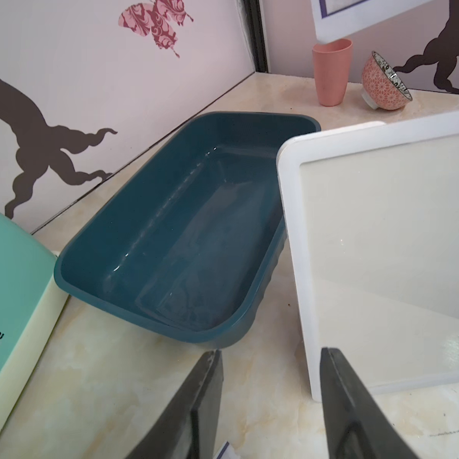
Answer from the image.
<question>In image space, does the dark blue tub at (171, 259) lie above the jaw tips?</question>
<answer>Yes.</answer>
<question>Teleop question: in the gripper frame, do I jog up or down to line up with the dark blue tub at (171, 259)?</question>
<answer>You'd move down.</answer>
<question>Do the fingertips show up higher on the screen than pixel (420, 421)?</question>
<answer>Yes.</answer>
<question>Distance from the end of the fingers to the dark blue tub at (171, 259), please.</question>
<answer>Around 11.6 in, I'd say.</answer>
